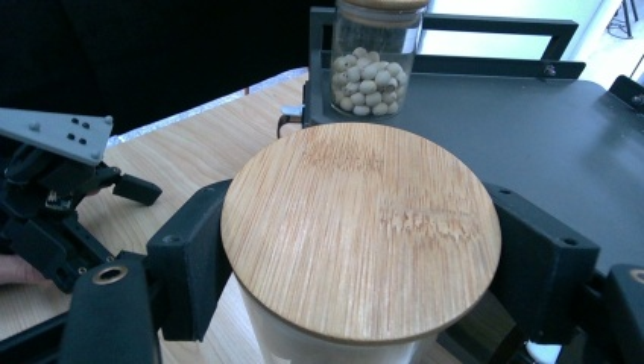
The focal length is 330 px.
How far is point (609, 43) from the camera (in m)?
2.838
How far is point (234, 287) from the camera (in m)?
0.261
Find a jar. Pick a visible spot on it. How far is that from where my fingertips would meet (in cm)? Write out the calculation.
Where the fingertips would meet: at (348, 202), depth ≈ 11.2 cm
Jar: at (378, 25), depth ≈ 21.4 cm
Forward = object depth - fingertip depth = 21.4 - 11.2 = 10.2 cm
Right of the fingertips ≈ 2.8 cm
Down from the fingertips ≈ -10.9 cm
Distance = √(forward² + right² + down²) = √(10.2² + 2.8² + (-10.9)²) = 15.2 cm
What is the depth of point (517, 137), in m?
0.243
